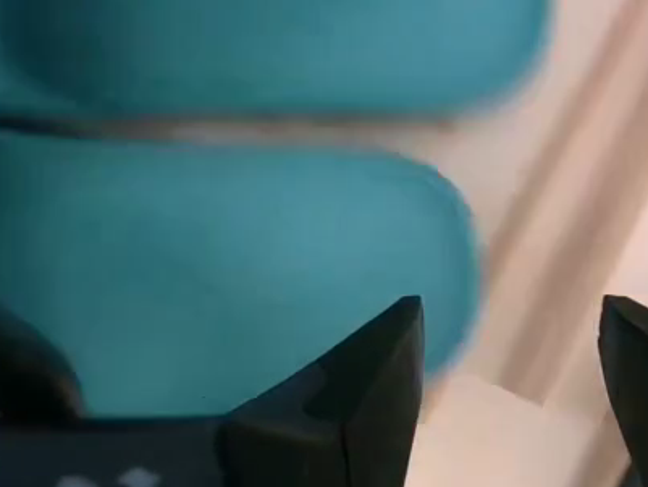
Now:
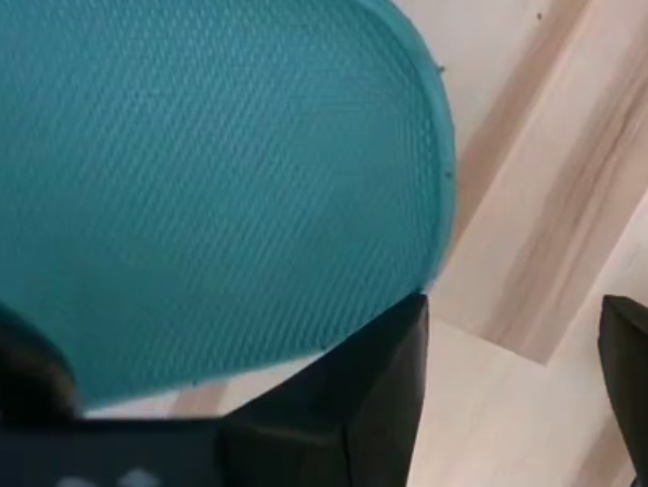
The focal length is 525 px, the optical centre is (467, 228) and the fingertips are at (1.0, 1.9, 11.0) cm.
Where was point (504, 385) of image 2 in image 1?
[512, 421]
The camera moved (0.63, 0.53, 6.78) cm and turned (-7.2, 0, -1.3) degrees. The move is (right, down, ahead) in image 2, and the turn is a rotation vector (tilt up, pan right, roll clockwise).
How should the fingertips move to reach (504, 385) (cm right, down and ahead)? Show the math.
Same point in image 1: (512, 421)
Lens distortion: small
With the camera's turn undone = (512, 421) rotated by (7.2, 0, 1.3) degrees = (507, 350)
Disparity in y = 350 - 385 = -35 px
Pixels from centre = 350 - 228 = 122 px
Depth = (focal length * move down - pixels from centre * move ahead) / disparity = (525 * 0.53 - 122 * 6.78) / (-35) = (278.25 - 827.16) / (-35) = -548.91 / (-35) = 15.7 cm
Right of the camera = (x - centre x) * depth / focal length = (504 - 467) * 15.7 / 525 = 1.1 cm
Down from the camera = (y - centre y) * depth / focal length = (385 - 228) * 15.7 / 525 = 4.7 cm
Offset = (right, down, depth) - fingertips = (1.1, 4.7, 15.7) - (1.0, 1.9, 11.0) = (0.1, 2.8, 4.7) cm
If I closed now, would that point be between the fingertips? no
